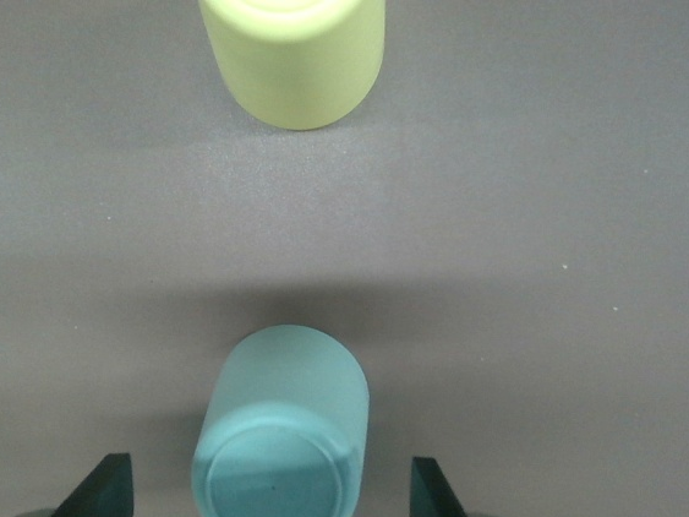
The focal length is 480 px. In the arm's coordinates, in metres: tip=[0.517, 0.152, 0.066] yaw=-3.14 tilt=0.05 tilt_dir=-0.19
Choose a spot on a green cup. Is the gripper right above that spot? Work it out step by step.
Green cup: pixel (282, 453)
Spot straight below the gripper: (276, 468)
Offset right in the picture: about 0.004 m
Offset up in the picture: about 0.012 m
Picture right, in the arm's axes = (cos(yaw), sin(yaw)) = (cos(-3.14), sin(-3.14)) = (-1.000, -0.002)
Picture up, in the arm's axes = (-sin(yaw), cos(yaw)) = (0.002, -1.000)
Move = offset right * picture right + offset up * picture up = 0.004 * (-1.000, -0.002) + 0.012 * (0.002, -1.000) = (-0.004, -0.012) m
Goal = tip + move = (0.517, 0.152) + (-0.004, -0.012) = (0.513, 0.140) m
Distance to move = sqrt((-0.004)^2 + (-0.012)^2) = 0.013 m
Lined up (within 0.02 m)? 0.013 < 0.02, so yes
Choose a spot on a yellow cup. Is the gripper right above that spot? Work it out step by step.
Yellow cup: pixel (291, 54)
Spot straight below the gripper: (276, 468)
Offset right in the picture: about 0.008 m
Offset up in the picture: about 0.137 m
Picture right, in the arm's axes = (cos(yaw), sin(yaw)) = (cos(-3.14), sin(-3.14)) = (-1.000, -0.002)
Picture up, in the arm's axes = (-sin(yaw), cos(yaw)) = (0.002, -1.000)
Move = offset right * picture right + offset up * picture up = 0.008 * (-1.000, -0.002) + 0.137 * (0.002, -1.000) = (-0.008, -0.137) m
Goal = tip + move = (0.517, 0.152) + (-0.008, -0.137) = (0.509, 0.015) m
Distance to move = sqrt((-0.008)^2 + (-0.137)^2) = 0.137 m
Lined up (within 0.02 m)? 0.137 >= 0.02, so no
